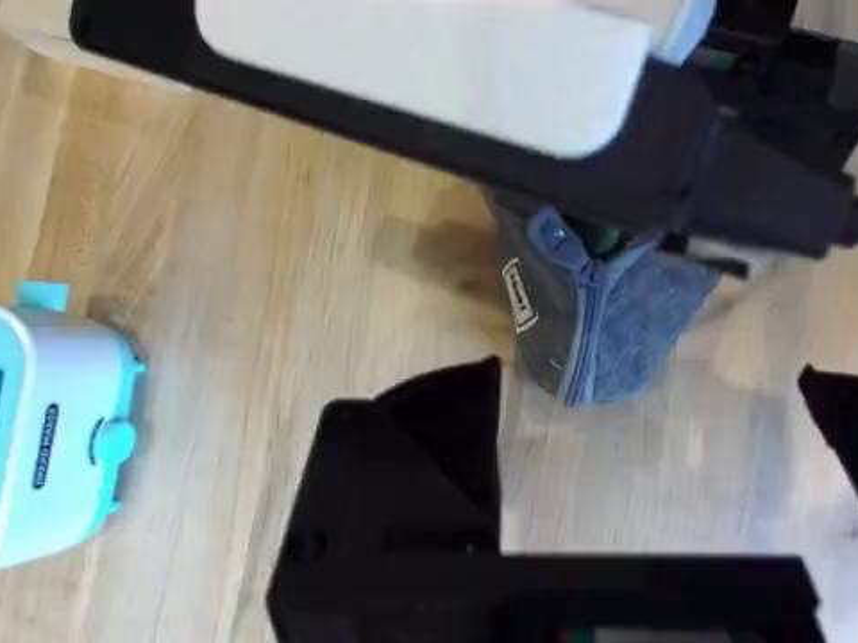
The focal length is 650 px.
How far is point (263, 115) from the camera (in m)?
0.42
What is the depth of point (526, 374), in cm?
38.0
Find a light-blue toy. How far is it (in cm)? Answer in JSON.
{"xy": [18, 429], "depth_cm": 31.2}
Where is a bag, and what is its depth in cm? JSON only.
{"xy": [608, 331], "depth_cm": 31.2}
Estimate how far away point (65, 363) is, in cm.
33.5
